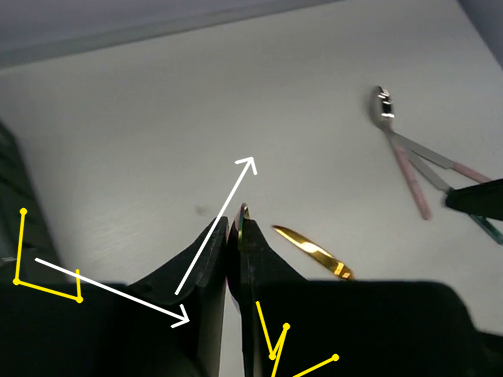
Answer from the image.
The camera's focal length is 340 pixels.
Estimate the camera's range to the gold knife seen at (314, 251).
About 431 millimetres
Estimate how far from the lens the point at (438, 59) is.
About 592 millimetres
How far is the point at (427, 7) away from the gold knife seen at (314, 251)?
About 526 millimetres
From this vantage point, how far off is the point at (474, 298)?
About 471 millimetres
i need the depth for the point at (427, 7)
About 626 millimetres
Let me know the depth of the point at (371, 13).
About 584 millimetres
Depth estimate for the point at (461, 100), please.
About 576 millimetres
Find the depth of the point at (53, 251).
About 348 millimetres
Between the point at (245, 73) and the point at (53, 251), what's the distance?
About 335 millimetres
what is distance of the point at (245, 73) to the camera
About 483 millimetres
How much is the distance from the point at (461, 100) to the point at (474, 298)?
About 326 millimetres
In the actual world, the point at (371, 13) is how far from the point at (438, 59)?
About 144 millimetres
